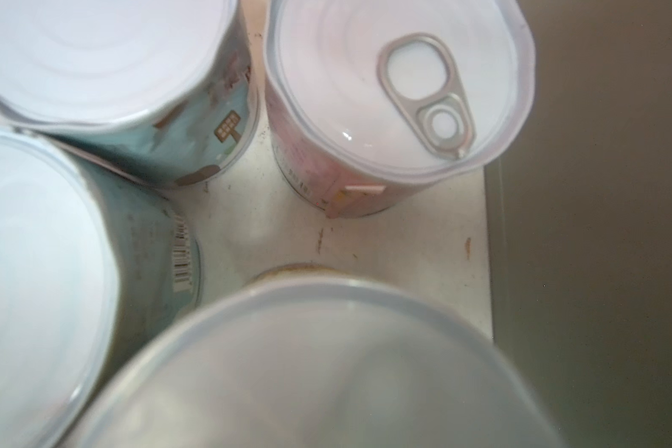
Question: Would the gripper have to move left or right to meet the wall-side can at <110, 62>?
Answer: Left

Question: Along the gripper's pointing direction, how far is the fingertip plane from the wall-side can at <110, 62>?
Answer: 0.015m

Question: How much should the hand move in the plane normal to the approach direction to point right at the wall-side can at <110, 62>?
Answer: 0.048m to the left and 0.083m up

